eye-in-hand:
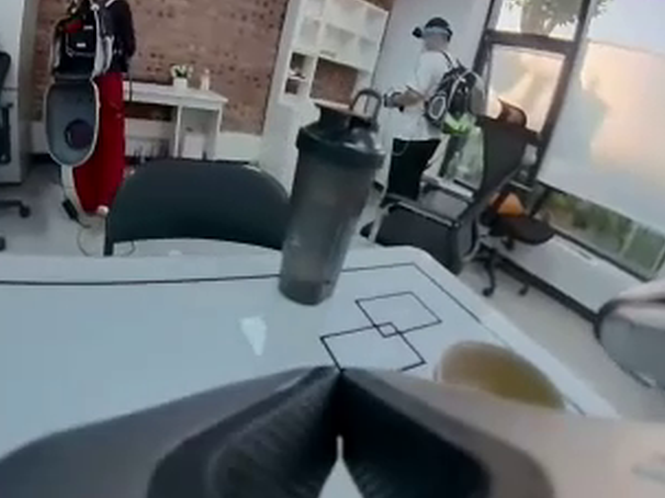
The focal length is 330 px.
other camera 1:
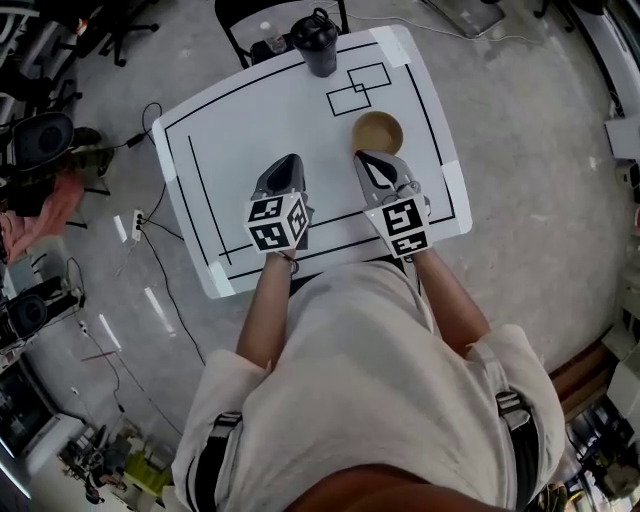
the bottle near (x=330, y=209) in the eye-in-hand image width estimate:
0.08 meters
